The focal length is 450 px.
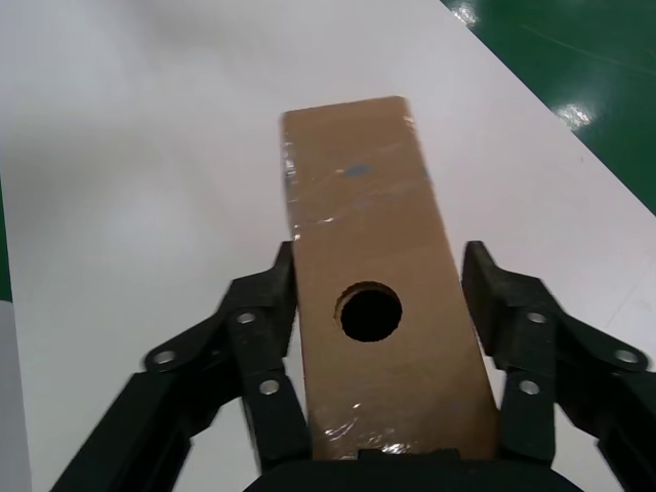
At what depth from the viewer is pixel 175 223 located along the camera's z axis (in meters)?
0.45

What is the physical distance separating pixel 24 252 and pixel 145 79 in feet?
0.80

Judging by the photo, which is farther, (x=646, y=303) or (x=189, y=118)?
(x=189, y=118)

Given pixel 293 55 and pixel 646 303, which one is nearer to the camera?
pixel 646 303

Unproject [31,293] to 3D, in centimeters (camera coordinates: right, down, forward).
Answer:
(-27.4, 4.4, 42.8)

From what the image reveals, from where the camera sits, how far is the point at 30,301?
424 millimetres

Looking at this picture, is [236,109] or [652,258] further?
[236,109]

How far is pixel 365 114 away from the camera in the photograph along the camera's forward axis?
171 millimetres

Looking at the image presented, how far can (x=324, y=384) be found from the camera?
12.4cm

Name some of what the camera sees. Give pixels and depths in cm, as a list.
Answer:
- box [376,277]: 13.8 cm

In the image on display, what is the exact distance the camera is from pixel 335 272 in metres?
0.14

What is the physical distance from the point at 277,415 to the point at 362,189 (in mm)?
89

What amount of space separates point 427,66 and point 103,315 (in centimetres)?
43.6

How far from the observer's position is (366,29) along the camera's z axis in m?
0.57

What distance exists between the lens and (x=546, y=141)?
452 mm

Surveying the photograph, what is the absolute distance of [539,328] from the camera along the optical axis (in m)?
0.11

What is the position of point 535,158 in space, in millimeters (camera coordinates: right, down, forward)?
(213, -90, 444)

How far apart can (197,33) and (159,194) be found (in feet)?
0.83
